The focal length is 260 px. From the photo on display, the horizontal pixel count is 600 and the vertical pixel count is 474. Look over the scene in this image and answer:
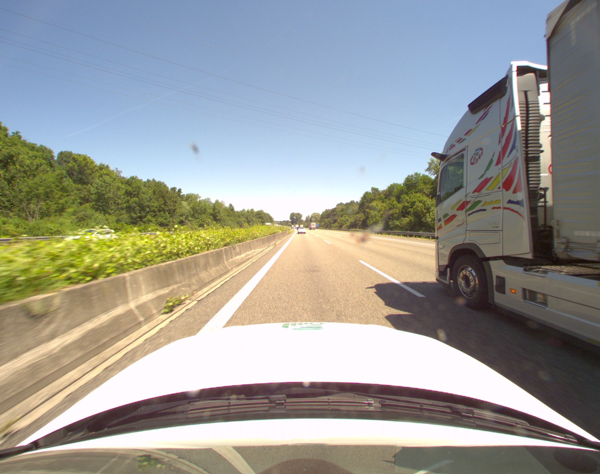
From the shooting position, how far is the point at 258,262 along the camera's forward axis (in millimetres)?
11445

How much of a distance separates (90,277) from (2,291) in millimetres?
1097

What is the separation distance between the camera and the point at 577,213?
2.78m

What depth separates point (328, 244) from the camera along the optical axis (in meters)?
22.5

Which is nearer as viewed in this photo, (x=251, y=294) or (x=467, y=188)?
(x=467, y=188)

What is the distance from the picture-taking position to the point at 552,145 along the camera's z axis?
10.2 ft

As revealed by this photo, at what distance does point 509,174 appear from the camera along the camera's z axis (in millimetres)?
3744

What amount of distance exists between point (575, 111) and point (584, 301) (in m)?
2.07

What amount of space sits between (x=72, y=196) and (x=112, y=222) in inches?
231

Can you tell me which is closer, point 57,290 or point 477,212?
point 57,290

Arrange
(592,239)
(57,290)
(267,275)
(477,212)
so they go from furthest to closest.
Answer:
(267,275), (477,212), (57,290), (592,239)

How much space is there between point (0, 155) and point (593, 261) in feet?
244

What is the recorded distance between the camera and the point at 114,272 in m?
4.05

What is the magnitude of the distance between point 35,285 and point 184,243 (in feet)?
12.6

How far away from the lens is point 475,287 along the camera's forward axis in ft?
15.3

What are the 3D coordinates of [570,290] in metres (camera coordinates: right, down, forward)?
(3.01, 0.58, 2.94)

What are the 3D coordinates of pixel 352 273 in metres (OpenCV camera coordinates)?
(1.69, 1.17, 8.54)

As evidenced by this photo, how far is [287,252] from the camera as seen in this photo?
51.0 feet

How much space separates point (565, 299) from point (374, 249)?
13.7 metres

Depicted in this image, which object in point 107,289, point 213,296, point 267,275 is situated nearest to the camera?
point 107,289

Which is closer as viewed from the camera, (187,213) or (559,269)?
(559,269)

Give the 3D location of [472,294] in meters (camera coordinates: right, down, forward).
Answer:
(3.08, 1.01, 4.72)

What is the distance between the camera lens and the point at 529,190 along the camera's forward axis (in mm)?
3414
